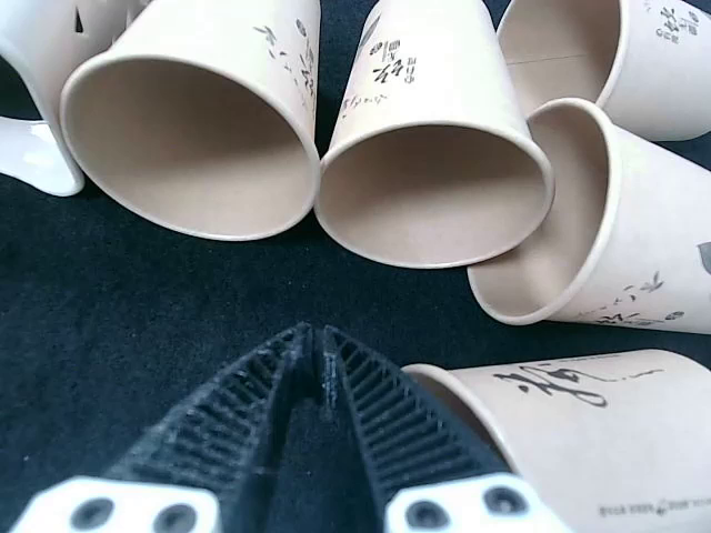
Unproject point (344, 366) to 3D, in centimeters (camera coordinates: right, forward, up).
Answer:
(-0.1, 11.3, -2.4)

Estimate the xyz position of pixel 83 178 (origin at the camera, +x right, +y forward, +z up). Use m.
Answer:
(-0.089, 0.169, 0.027)

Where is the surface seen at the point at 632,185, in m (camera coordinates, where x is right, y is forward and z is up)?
(0.076, 0.135, 0.020)

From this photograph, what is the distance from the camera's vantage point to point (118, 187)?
0.153 meters

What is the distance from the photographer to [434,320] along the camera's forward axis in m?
0.178

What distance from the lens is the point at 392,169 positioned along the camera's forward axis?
189 mm

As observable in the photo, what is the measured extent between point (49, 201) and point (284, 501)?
4.86 inches

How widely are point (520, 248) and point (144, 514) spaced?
155 millimetres

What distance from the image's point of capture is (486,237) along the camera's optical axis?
178mm

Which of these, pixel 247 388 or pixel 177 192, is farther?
pixel 177 192

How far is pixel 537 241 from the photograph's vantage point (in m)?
0.187

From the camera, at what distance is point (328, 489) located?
151mm

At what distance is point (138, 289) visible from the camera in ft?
0.537

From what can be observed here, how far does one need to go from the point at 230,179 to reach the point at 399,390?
105 mm

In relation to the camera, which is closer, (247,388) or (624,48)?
(247,388)

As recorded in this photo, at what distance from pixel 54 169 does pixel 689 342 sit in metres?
0.239

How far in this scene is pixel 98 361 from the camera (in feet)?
0.504

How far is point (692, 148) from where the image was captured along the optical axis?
233 mm

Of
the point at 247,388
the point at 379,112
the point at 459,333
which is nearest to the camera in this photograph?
the point at 247,388

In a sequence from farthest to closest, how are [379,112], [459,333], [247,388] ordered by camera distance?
[459,333] > [379,112] > [247,388]

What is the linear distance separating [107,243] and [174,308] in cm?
3.2

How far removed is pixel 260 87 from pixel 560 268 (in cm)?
11.9

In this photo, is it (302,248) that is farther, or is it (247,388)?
(302,248)
